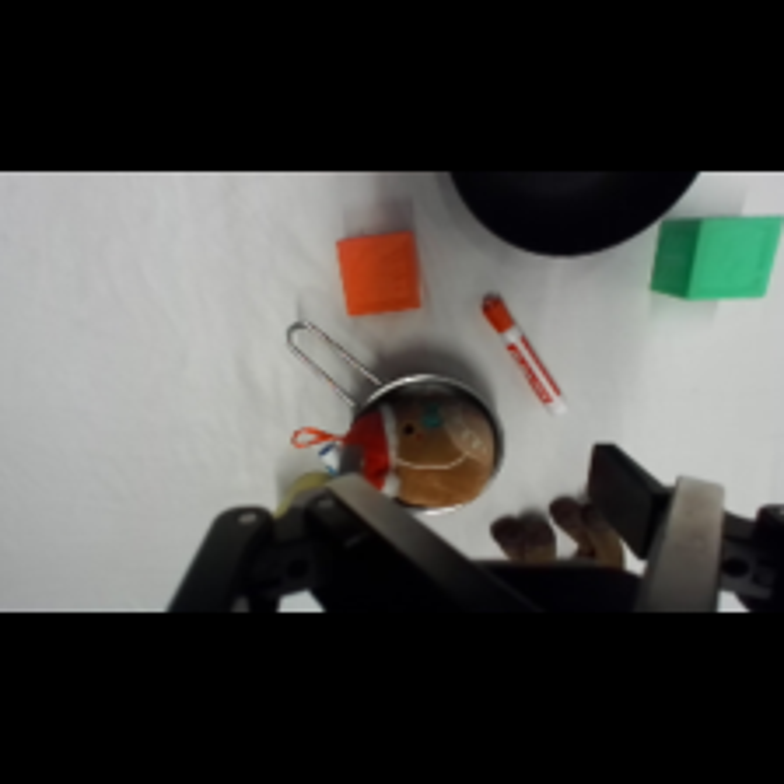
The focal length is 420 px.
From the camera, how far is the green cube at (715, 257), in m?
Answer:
Depth: 0.287 meters.
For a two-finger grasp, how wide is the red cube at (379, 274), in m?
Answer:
0.056 meters wide.
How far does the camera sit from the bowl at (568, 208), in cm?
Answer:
It's 32.4 centimeters away.
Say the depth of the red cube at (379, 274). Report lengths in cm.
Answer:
It's 30.9 centimeters away.
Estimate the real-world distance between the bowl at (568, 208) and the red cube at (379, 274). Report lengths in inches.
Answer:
roughly 6.1 inches
